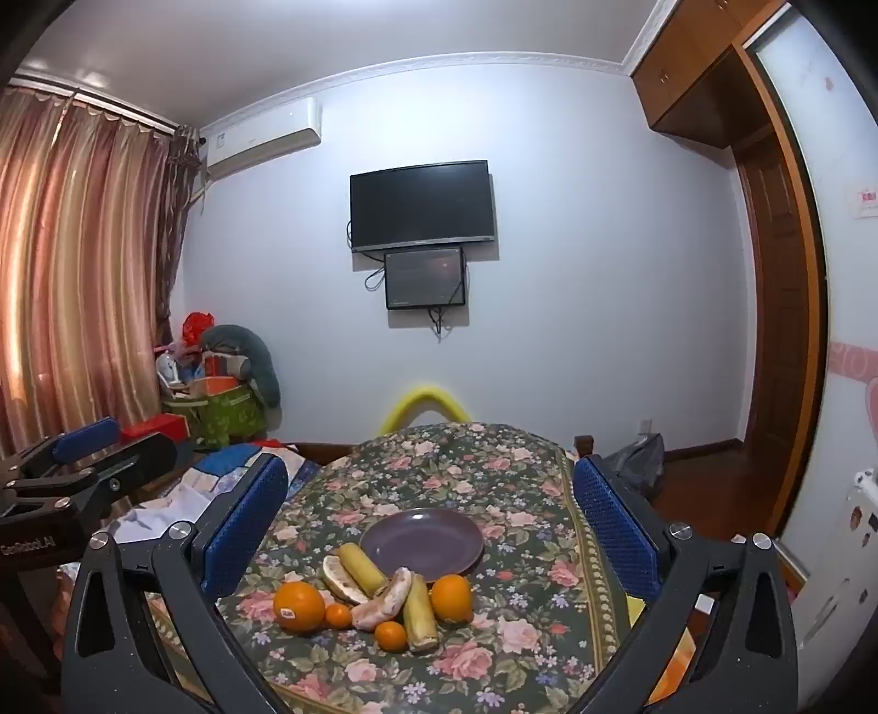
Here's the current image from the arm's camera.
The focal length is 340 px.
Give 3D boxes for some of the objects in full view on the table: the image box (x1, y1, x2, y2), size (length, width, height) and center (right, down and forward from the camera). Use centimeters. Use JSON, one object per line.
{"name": "orange fruit", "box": [374, 621, 407, 652], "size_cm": [3.5, 2.2, 2.6], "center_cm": [-5.0, 30.7, 27.3]}
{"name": "orange fruit", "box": [273, 582, 326, 633], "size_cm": [6.1, 4.3, 4.3], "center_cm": [-16.0, 29.7, 29.2]}
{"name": "orange fruit", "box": [325, 603, 352, 629], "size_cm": [3.0, 1.6, 1.9], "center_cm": [-11.5, 30.8, 30.2]}
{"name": "orange fruit", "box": [430, 574, 473, 623], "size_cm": [4.4, 4.3, 5.0], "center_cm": [1.6, 29.0, 32.4]}

